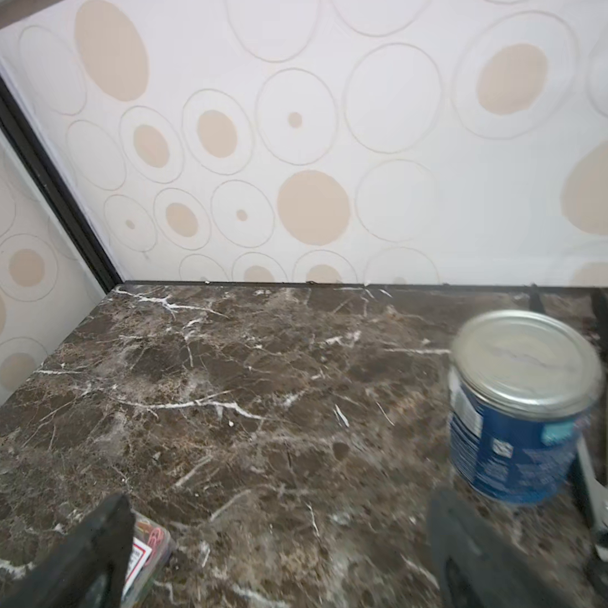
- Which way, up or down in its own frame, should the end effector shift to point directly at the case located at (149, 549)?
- down
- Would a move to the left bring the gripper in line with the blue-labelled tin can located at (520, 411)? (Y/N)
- N
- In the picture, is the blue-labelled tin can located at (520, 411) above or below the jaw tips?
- above
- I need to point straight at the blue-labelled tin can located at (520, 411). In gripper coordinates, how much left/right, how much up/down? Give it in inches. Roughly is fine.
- right: 6 in, down: 3 in
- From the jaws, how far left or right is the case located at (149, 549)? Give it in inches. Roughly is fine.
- left: 4 in
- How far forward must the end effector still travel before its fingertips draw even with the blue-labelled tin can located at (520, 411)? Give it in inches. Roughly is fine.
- approx. 4 in
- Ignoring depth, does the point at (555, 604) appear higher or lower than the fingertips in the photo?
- lower
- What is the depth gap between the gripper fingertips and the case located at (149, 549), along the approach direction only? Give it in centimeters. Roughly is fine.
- approx. 12 cm
